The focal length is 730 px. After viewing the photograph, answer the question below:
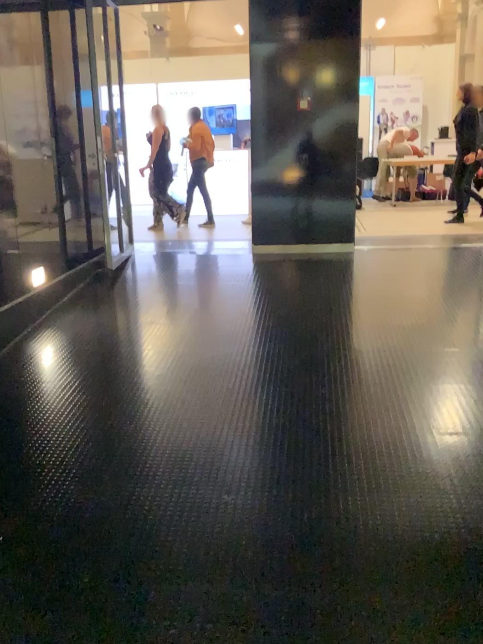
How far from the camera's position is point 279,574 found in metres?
2.52

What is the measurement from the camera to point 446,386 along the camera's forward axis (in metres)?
4.15

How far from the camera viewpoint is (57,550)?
8.72ft

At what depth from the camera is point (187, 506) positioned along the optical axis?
2.95 meters

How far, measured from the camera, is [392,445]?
345cm

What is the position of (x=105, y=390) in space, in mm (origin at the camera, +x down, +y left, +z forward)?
(400, 800, 4224)

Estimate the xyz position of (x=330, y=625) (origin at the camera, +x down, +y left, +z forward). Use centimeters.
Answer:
(95, -28, 226)

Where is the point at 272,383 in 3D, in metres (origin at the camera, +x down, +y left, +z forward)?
(0.36, -0.18, 4.24)

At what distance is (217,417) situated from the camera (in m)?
3.79

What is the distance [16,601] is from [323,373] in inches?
95.8

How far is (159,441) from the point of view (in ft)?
11.6

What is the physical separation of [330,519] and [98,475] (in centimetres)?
107

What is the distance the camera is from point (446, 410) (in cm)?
383

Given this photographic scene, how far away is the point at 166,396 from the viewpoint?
410cm
